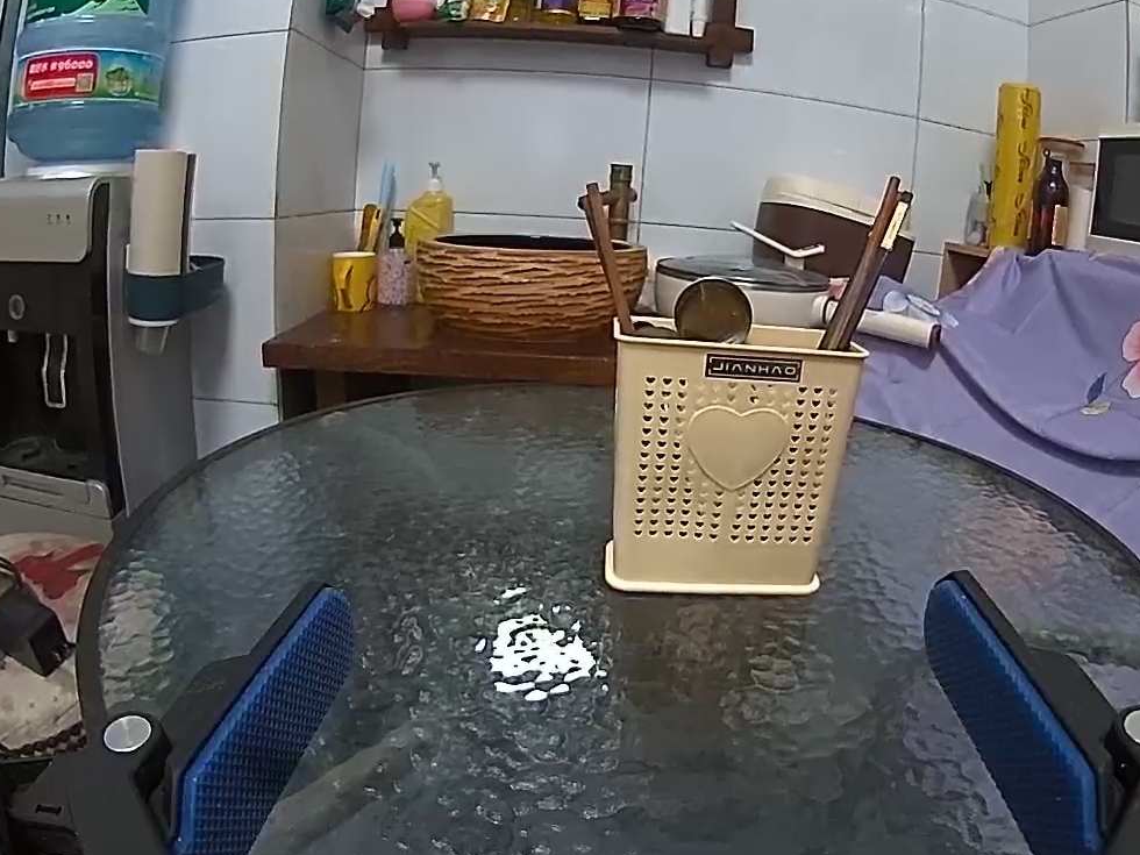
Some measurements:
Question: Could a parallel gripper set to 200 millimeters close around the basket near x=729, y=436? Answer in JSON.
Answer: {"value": true}

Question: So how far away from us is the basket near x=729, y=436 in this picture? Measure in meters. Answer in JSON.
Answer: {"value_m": 0.393}

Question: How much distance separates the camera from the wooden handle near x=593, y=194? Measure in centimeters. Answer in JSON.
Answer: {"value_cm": 42.8}

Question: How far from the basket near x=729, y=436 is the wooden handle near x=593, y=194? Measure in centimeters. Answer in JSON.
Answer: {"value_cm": 16.8}

